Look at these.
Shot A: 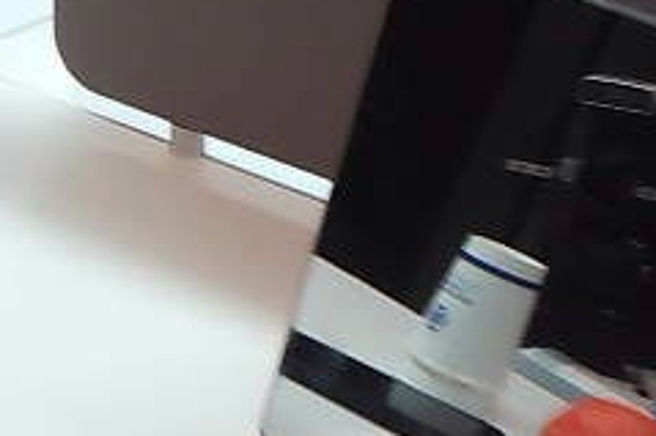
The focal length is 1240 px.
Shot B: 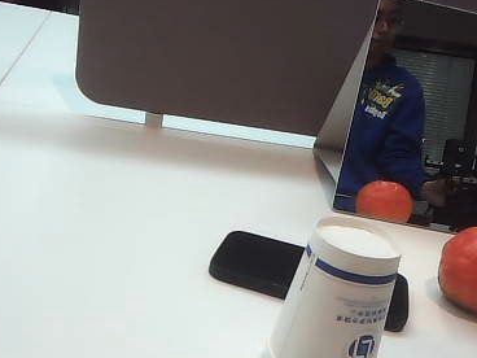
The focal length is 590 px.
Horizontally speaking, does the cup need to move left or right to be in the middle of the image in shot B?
left
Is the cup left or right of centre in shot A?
right
